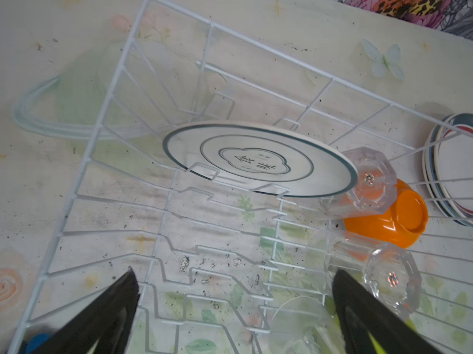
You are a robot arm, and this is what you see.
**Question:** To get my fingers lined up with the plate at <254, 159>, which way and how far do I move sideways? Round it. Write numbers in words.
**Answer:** two centimetres right

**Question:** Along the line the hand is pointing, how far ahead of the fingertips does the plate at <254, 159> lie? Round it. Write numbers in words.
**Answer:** eleven centimetres

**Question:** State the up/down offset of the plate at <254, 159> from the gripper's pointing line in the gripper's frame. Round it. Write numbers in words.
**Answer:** one centimetre up

